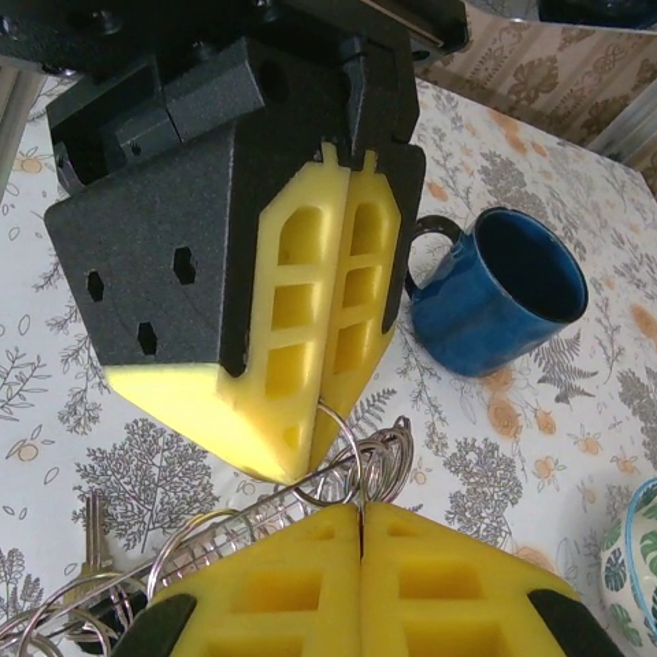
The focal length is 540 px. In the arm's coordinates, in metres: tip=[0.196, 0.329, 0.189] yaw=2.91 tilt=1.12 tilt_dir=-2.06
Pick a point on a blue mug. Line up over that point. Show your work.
Blue mug: pixel (507, 293)
Going straight down, the gripper lands at: (163, 635)
Gap right in the image ≈ 0.142 m
Gap up in the image ≈ 0.165 m
Image right, in the arm's axes = (cos(yaw), sin(yaw)) = (cos(2.91), sin(2.91)) = (-0.973, 0.230)
Image up, in the arm's axes = (-sin(yaw), cos(yaw)) = (-0.230, -0.973)
Move = gap right × image right + gap up × image up = 0.142 × (-0.973, 0.230) + 0.165 × (-0.230, -0.973) = (-0.176, -0.128) m
New position = tip + move = (0.196, 0.329) + (-0.176, -0.128) = (0.020, 0.201) m
Length of the move = √((-0.176)² + (-0.128)²) = 0.218 m
Lined up before moving (within 0.02 m)? 0.218 ≥ 0.02, so no
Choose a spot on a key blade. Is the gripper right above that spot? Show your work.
Key blade: pixel (89, 529)
Going straight down, the gripper lands at: (163, 635)
Gap right in the image ≈ -0.038 m
Gap up in the image ≈ 0.038 m
Image right, in the arm's axes = (cos(yaw), sin(yaw)) = (cos(2.91), sin(2.91)) = (-0.973, 0.230)
Image up, in the arm's axes = (-sin(yaw), cos(yaw)) = (-0.230, -0.973)
Move = gap right × image right + gap up × image up = -0.038 × (-0.973, 0.230) + 0.038 × (-0.230, -0.973) = (0.028, -0.046) m
New position = tip + move = (0.196, 0.329) + (0.028, -0.046) = (0.224, 0.283) m
Length of the move = √(0.028² + (-0.046)²) = 0.054 m
Lined up (within 0.02 m)? 0.054 ≥ 0.02, so no
